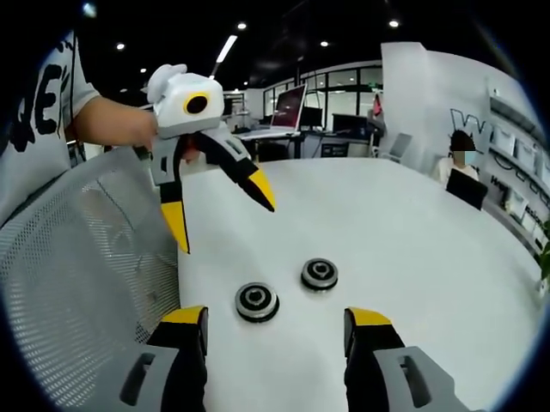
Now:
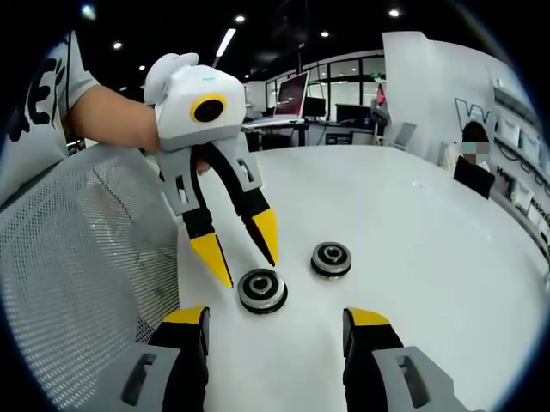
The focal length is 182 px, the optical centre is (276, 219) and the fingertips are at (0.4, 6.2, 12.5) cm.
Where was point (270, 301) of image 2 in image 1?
[264, 311]
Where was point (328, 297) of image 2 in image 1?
[317, 308]
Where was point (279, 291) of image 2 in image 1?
[272, 302]
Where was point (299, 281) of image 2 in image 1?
[290, 294]
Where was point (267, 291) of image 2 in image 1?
[261, 302]
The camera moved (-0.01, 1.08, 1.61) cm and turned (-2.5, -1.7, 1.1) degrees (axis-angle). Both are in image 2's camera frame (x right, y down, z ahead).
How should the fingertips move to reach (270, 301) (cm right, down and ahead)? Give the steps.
Match in image 1: (264, 311)
Lens distortion: small
Without the rotation = (264, 311) rotated by (2.5, 1.7, -1.1) degrees = (271, 301)
Shift in x = 271 - 270 = 1 px, too small to triangulate
Estimated depth ≈ 14.0 cm
Right of the camera ≈ -0.4 cm
Down from the camera ≈ 6.8 cm
From the fingertips = (right, down, depth) - fingertips = (-0.4, 6.8, 14.0) - (0.4, 6.2, 12.5) = (-0.8, 0.6, 1.5) cm
Between the fingers? maybe
